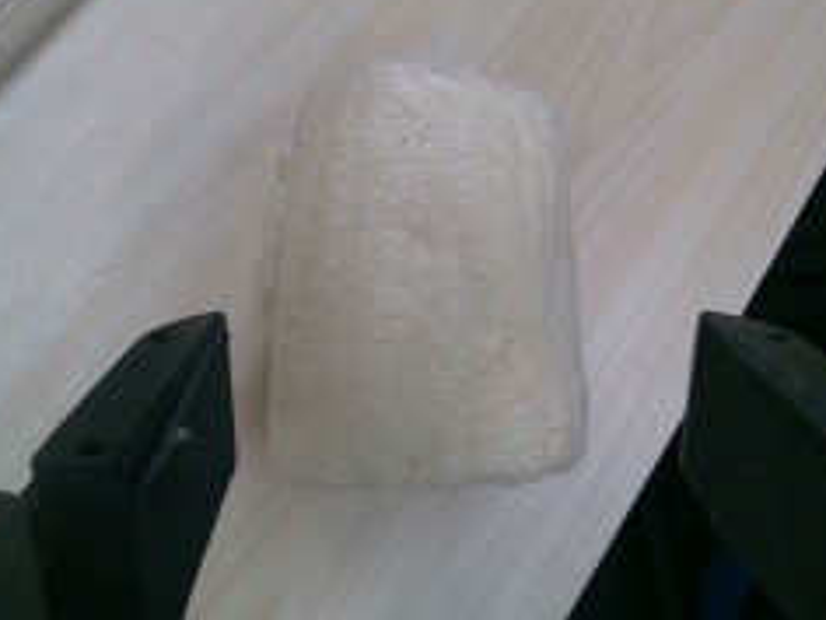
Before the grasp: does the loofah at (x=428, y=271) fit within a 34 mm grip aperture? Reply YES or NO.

NO

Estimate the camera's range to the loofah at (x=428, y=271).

13.4 cm

